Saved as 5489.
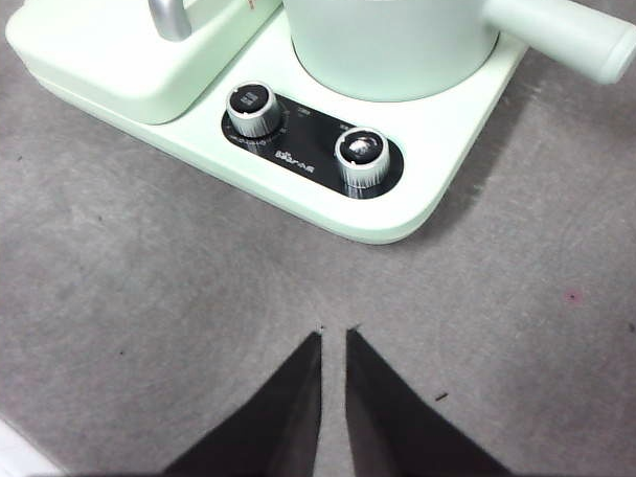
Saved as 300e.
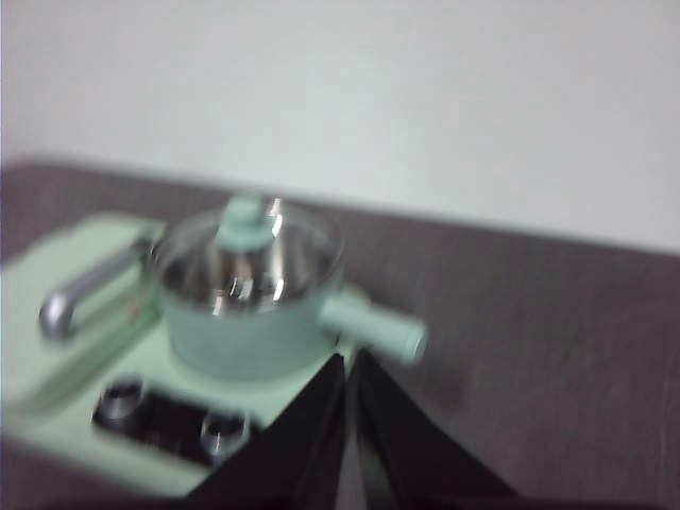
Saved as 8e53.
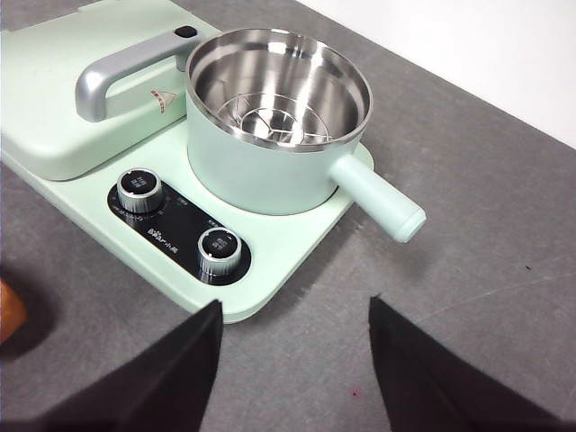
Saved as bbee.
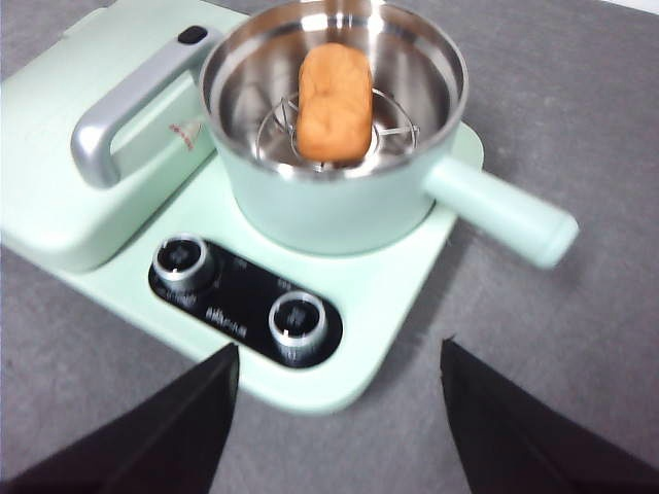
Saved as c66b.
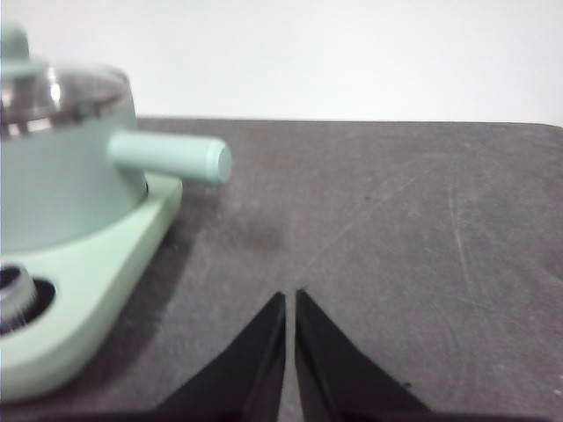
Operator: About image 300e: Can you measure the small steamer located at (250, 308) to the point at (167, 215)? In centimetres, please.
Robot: 49.6 centimetres.
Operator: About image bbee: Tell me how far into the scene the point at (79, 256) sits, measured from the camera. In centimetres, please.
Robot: 29.3 centimetres.
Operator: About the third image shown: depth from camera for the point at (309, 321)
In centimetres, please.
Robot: 36.8 centimetres.
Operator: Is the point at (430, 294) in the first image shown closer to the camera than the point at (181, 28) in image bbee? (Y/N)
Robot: Y.
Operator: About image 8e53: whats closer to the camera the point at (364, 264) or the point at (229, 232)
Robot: The point at (229, 232).
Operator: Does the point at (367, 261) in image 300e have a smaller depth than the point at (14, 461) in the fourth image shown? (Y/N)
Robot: N.
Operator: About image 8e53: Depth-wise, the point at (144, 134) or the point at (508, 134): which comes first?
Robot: The point at (144, 134).
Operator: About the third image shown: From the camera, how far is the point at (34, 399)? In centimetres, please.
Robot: 28.7 centimetres.
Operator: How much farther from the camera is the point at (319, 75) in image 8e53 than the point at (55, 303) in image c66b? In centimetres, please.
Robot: 15.2 centimetres.
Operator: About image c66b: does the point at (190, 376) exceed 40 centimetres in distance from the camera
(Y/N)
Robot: N.
